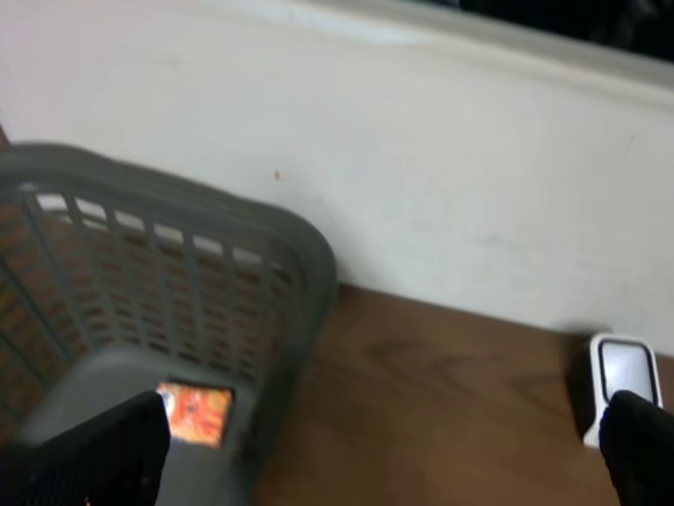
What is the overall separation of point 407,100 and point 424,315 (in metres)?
0.318

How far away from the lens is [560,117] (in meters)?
0.426

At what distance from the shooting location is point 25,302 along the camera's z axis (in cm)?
44.3

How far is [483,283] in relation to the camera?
0.612 meters

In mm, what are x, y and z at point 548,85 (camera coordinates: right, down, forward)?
(199, -158, 410)

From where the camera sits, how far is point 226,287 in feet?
1.367

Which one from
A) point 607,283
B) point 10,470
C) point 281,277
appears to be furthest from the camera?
point 607,283

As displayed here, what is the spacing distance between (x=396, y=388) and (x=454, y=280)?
167 millimetres

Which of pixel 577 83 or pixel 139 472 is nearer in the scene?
pixel 139 472

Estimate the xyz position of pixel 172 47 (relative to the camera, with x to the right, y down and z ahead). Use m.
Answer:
(-0.167, -0.210, 0.483)

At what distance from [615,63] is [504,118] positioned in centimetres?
11.3

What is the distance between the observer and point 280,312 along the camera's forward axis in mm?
400

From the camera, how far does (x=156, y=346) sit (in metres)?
0.520

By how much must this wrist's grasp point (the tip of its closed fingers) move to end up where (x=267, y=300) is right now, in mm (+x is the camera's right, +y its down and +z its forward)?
(-68, 7, 312)

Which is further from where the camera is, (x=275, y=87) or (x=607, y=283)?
(x=607, y=283)

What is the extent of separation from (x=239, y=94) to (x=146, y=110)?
4.80 inches

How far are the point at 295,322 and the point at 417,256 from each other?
32.9cm

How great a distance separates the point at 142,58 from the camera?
50.1cm

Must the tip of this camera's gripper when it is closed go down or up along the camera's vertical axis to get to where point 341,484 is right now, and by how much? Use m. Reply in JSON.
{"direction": "down", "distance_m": 0.217}

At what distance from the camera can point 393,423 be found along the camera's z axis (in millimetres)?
542

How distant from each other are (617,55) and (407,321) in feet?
1.332

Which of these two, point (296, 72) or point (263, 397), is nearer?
point (263, 397)

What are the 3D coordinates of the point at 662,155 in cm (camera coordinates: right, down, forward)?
(32.7, -9.9, 42.5)

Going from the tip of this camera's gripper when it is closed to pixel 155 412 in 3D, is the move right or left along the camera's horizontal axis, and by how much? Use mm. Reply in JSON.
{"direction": "left", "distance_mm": 45}

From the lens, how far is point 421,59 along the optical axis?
424 millimetres

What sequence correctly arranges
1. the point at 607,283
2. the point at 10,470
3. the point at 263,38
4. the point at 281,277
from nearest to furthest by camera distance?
1. the point at 10,470
2. the point at 281,277
3. the point at 263,38
4. the point at 607,283

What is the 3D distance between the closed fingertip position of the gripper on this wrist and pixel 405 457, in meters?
0.472
